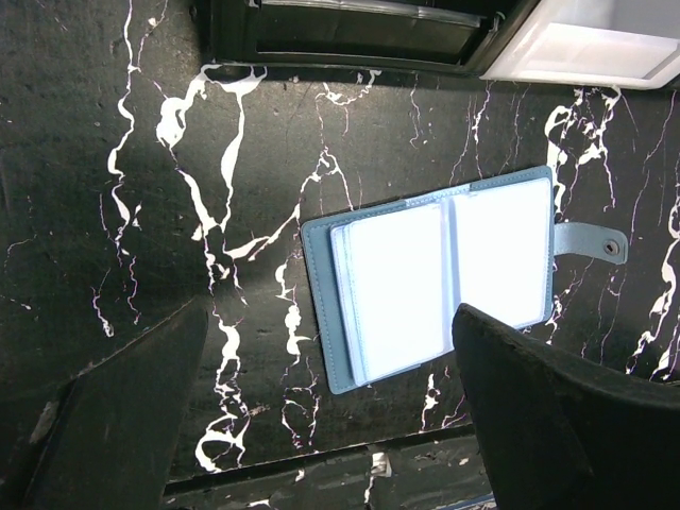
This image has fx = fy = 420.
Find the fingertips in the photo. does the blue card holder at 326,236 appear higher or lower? higher
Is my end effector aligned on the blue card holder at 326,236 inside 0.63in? no
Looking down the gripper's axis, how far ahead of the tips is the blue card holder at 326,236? approximately 6.3cm
